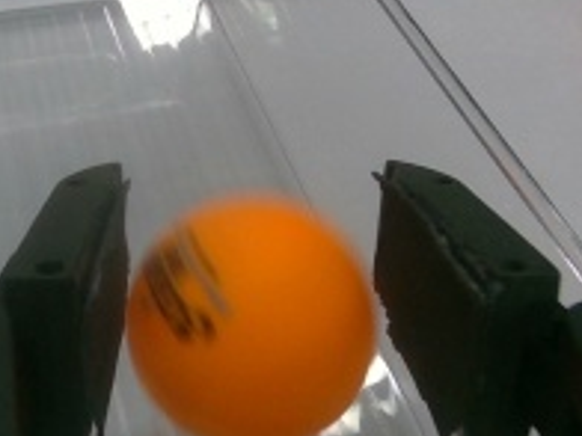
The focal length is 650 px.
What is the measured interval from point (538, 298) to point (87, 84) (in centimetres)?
18.3

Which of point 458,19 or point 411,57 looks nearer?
point 411,57

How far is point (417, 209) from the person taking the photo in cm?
8.9

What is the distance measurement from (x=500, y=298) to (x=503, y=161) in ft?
0.578

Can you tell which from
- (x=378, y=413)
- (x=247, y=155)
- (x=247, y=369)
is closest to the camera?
(x=247, y=369)

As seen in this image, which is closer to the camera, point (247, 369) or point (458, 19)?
point (247, 369)

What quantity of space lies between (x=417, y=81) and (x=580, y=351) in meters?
0.196

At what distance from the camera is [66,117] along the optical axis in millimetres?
208

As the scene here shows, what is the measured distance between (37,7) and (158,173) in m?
0.092

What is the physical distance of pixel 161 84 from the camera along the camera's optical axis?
225 mm

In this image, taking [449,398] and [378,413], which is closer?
[449,398]

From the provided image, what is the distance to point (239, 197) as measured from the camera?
0.674 feet

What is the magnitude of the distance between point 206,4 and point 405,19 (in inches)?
3.29

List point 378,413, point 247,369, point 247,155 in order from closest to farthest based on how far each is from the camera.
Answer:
point 247,369 < point 378,413 < point 247,155

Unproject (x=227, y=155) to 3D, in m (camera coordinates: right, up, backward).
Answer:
(-0.022, 0.021, -0.213)

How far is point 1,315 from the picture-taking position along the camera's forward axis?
6.5 cm

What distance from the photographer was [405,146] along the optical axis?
0.763ft

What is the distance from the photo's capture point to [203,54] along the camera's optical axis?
0.237 meters

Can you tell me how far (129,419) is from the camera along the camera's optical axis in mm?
162

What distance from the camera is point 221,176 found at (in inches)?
8.20

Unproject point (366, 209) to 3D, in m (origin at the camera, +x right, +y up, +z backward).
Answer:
(0.023, 0.003, -0.213)

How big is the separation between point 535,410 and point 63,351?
5.3 centimetres

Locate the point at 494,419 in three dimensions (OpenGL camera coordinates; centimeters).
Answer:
(2.3, -2.3, -7.9)
